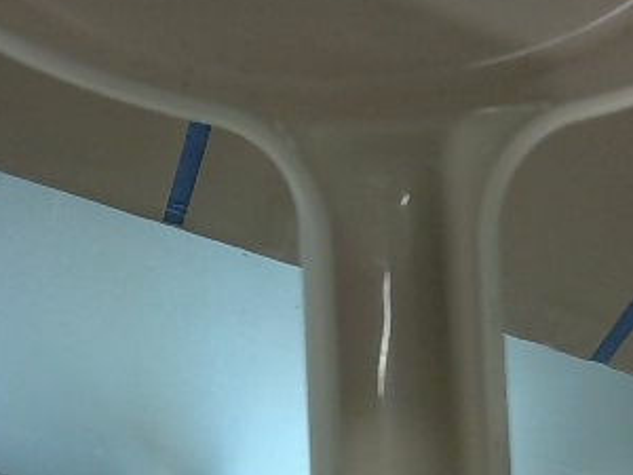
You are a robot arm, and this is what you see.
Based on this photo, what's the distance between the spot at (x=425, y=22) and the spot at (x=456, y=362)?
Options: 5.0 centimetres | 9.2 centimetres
9.2 centimetres

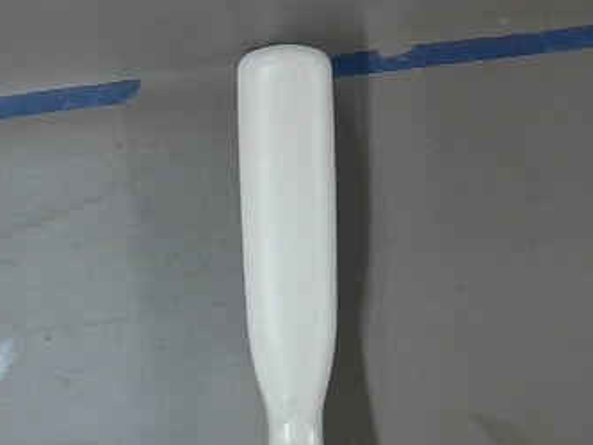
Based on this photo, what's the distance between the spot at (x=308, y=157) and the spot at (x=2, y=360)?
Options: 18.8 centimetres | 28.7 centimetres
18.8 centimetres

